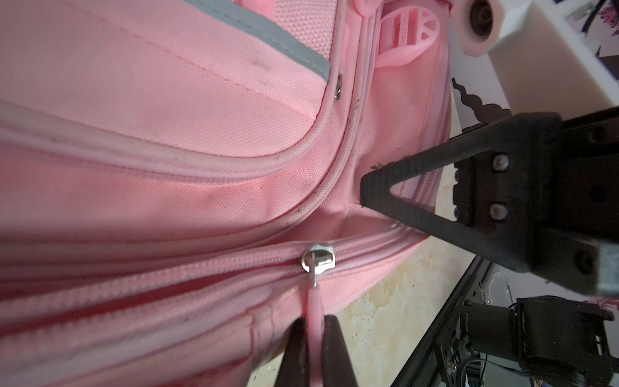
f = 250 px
depth of the teeth located at <374, 245>
(in cm)
Answer:
11.9
What's the depth of the silver slider located at <318, 262> in this frame? (in cm)
Answer:
9.6
Along the viewing direction, how far away is the surface at <353, 328>? (in cm)
Answer:
23.1
For this image, is the surface at <271, 368> less than 42 centimetres away from the camera? Return a boolean.
Answer:
True
how far the silver slider located at <318, 262> from the teeth located at <374, 245>
(in cm)
Answer:
3.7
